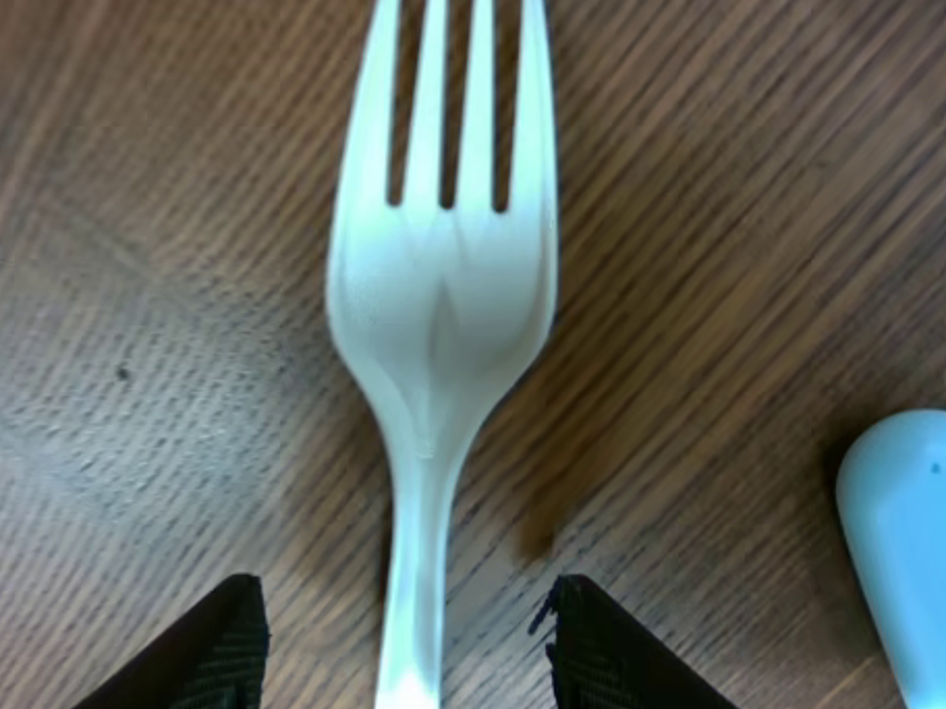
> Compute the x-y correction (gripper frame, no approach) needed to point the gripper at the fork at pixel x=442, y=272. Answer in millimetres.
Right by 5 millimetres, then up by 43 millimetres
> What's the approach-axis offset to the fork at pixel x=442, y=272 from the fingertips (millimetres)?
20 millimetres
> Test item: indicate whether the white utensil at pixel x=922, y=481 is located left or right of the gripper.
Right
